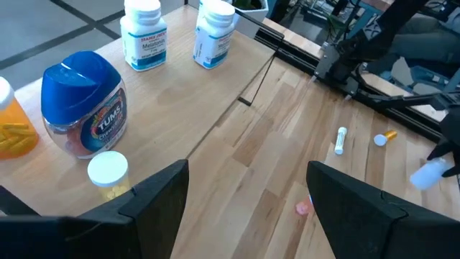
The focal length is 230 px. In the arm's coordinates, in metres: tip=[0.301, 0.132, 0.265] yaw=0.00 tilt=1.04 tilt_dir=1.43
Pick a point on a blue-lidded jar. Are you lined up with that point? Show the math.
Blue-lidded jar: pixel (82, 104)
Spot straight below the gripper: below the picture
Offset right in the picture ~ -0.115 m
Offset up in the picture ~ 0.073 m
Picture right, in the arm's axes = (cos(yaw), sin(yaw)) = (cos(0.00), sin(0.00)) = (1.000, 0.000)
Picture up, in the arm's axes = (-sin(yaw), cos(yaw)) = (0.000, 1.000)
Move = offset right * picture right + offset up * picture up = -0.115 * (1.000, 0.000) + 0.073 * (0.000, 1.000) = (-0.115, 0.073) m
Goal = tip + move = (0.301, 0.132) + (-0.115, 0.073) = (0.186, 0.205) m
Length of the move = sqrt((-0.115)**2 + 0.073**2) = 0.136 m
Lined up (within 0.02 m)? 0.136 >= 0.02, so no
